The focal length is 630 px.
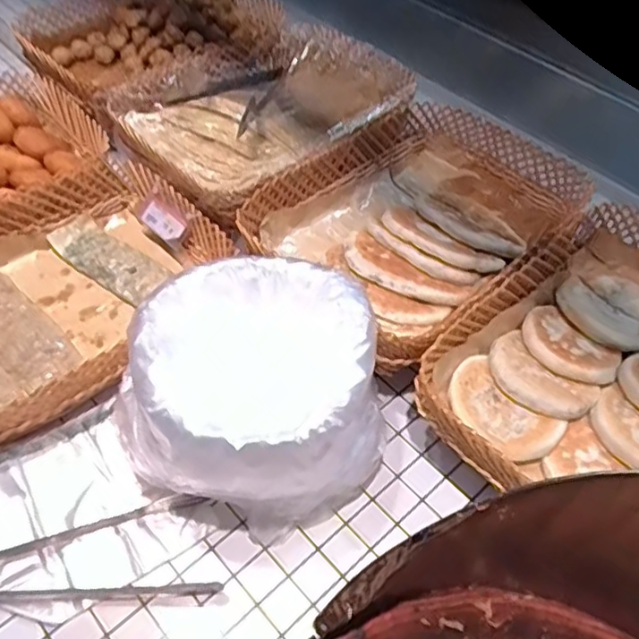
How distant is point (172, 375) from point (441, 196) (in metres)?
0.499

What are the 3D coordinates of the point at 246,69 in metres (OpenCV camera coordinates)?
(-0.104, -0.358, 0.900)

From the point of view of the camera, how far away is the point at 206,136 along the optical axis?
0.800 m

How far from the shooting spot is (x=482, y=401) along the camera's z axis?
65.2cm

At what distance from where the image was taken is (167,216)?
77.4cm

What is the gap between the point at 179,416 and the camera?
0.512 m

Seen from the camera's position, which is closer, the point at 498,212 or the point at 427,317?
the point at 427,317

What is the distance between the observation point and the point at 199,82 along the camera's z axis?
786 millimetres

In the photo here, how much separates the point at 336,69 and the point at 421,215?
0.288 metres

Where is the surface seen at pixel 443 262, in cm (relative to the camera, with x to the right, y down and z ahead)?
(14.6, -6.7, 73.8)

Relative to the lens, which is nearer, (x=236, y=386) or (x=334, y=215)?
(x=236, y=386)

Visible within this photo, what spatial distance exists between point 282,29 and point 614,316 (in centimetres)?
62.4

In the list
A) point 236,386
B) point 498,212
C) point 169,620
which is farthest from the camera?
point 498,212

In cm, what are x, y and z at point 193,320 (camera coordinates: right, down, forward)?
(-11.4, 0.1, 57.0)

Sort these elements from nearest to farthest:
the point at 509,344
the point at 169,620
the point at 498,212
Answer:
the point at 169,620 → the point at 509,344 → the point at 498,212

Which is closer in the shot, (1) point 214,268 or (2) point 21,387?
(1) point 214,268

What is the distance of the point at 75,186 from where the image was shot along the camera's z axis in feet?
2.554

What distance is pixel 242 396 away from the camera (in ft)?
1.734

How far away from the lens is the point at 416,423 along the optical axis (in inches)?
28.39

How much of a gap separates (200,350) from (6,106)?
431 millimetres

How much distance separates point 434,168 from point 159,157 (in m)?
0.380

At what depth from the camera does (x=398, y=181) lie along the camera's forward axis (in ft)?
2.856

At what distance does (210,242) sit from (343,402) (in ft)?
1.082
